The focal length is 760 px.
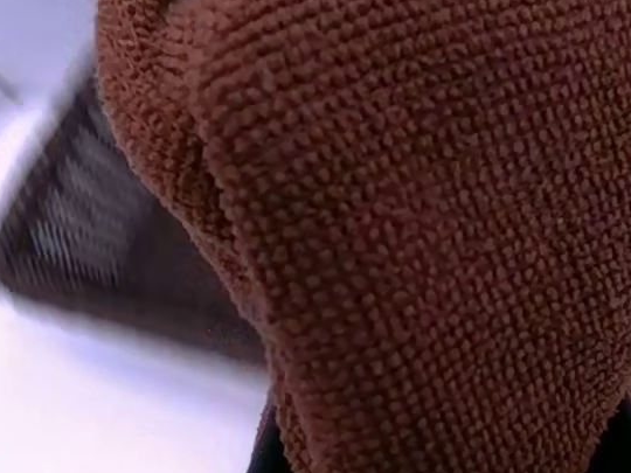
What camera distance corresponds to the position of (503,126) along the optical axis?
0.212 ft

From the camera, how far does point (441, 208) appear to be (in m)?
0.065

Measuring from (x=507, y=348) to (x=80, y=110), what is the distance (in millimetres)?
502

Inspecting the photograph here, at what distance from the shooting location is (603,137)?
66 millimetres

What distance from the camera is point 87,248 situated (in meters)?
0.524

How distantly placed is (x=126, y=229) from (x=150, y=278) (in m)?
0.047

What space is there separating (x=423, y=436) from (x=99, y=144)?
1.652 feet

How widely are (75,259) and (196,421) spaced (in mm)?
136

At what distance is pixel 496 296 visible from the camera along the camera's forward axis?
0.217 feet

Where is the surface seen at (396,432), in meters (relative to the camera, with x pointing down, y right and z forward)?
(0.018, 0.007, 0.068)

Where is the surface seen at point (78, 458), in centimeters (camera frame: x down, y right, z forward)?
(14.6, -15.5, 49.9)

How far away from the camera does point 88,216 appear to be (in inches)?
20.95

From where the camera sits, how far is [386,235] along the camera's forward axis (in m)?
0.064

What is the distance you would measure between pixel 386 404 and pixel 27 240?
47.0 cm

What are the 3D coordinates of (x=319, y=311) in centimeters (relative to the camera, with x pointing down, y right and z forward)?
(0.6, 0.0, 6.5)

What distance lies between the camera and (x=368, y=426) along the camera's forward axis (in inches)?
2.66

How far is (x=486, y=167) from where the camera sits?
0.065 meters

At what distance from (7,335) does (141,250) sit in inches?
5.32
